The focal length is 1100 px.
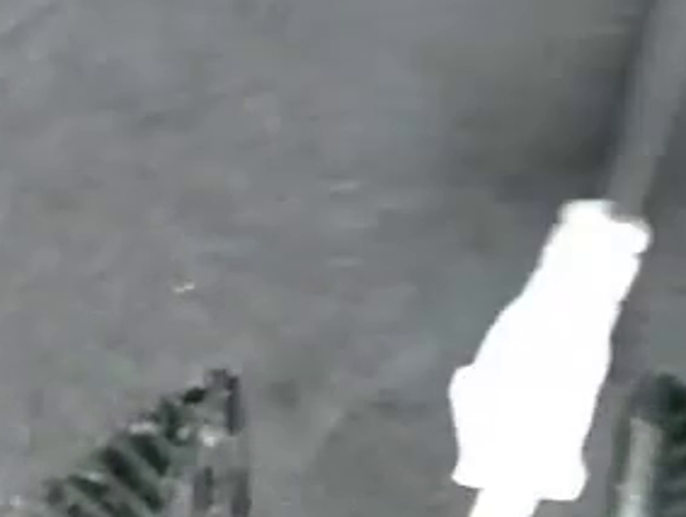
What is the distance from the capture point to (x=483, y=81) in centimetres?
13.7

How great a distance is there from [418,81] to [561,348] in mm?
38

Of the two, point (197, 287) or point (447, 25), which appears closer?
point (447, 25)

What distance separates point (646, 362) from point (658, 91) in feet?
0.144

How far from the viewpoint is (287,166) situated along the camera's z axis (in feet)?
0.481

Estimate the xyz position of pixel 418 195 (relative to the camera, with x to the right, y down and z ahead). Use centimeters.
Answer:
(1.0, -0.8, 14.8)

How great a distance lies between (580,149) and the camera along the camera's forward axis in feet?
0.466

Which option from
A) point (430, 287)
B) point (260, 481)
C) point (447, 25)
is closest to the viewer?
point (447, 25)

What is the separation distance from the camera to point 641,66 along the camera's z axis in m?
0.135

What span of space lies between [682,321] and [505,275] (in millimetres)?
26

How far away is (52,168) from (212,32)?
0.031 metres

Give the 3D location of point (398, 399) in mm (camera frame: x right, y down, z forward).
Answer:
(9, 22, 169)

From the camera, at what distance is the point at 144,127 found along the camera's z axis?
0.474 feet

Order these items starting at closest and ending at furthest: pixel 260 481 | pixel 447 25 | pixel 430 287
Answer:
pixel 447 25, pixel 430 287, pixel 260 481

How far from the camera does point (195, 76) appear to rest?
5.50 inches

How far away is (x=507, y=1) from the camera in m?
0.131

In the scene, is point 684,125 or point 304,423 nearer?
point 684,125

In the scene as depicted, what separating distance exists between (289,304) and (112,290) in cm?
2.6

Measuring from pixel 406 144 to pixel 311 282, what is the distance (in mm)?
26

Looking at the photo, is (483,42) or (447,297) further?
(447,297)

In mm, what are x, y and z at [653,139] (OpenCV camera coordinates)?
(39, -15, 140)

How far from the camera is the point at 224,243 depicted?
0.508 feet

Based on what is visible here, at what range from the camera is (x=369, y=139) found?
144mm
